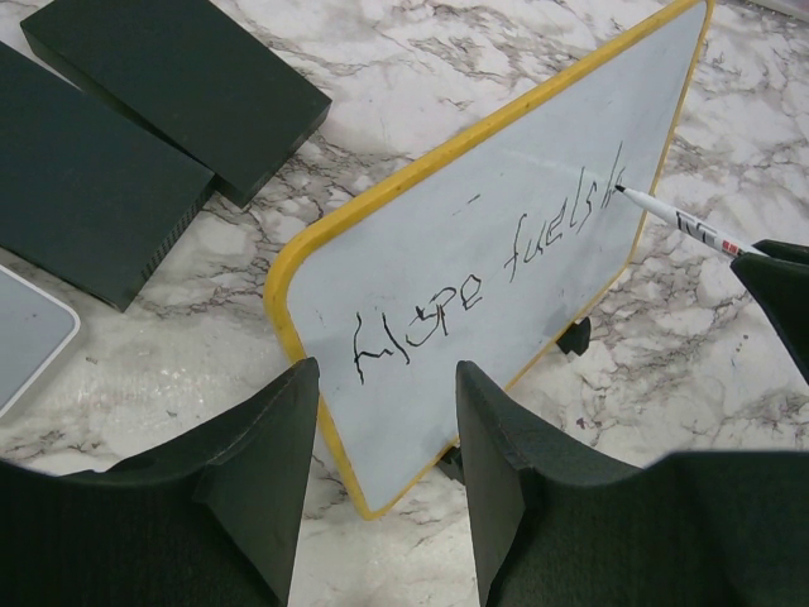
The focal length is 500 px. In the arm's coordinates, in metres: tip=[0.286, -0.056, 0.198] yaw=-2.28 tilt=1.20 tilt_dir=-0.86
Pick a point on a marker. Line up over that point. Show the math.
Marker: at (723, 243)
Going straight down, the gripper lands at: (344, 394)
Gap right in the image ≈ 0.203 m
Gap up in the image ≈ 0.087 m
Image right, in the arm's axes = (cos(yaw), sin(yaw)) = (cos(-2.28), sin(-2.28)) = (-0.651, -0.759)
Image up, in the arm's axes = (-sin(yaw), cos(yaw)) = (0.759, -0.651)
Move = gap right × image right + gap up × image up = 0.203 × (-0.651, -0.759) + 0.087 × (0.759, -0.651) = (-0.066, -0.211) m
New position = tip + move = (0.286, -0.056) + (-0.066, -0.211) = (0.220, -0.267) m
Distance to move = √((-0.066)² + (-0.211)²) = 0.221 m
Lined up already (within 0.02 m)? 0.221 ≥ 0.02, so no
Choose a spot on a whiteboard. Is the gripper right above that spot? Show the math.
Whiteboard: at (470, 259)
Going straight down, the gripper lands at: (344, 394)
Gap right in the image ≈ 0.051 m
Gap up in the image ≈ 0.059 m
Image right, in the arm's axes = (cos(yaw), sin(yaw)) = (cos(-2.28), sin(-2.28)) = (-0.651, -0.759)
Image up, in the arm's axes = (-sin(yaw), cos(yaw)) = (0.759, -0.651)
Move = gap right × image right + gap up × image up = 0.051 × (-0.651, -0.759) + 0.059 × (0.759, -0.651) = (0.012, -0.077) m
New position = tip + move = (0.286, -0.056) + (0.012, -0.077) = (0.298, -0.133) m
Distance to move = √(0.012² + (-0.077)²) = 0.078 m
Lined up (within 0.02 m)? 0.078 ≥ 0.02, so no
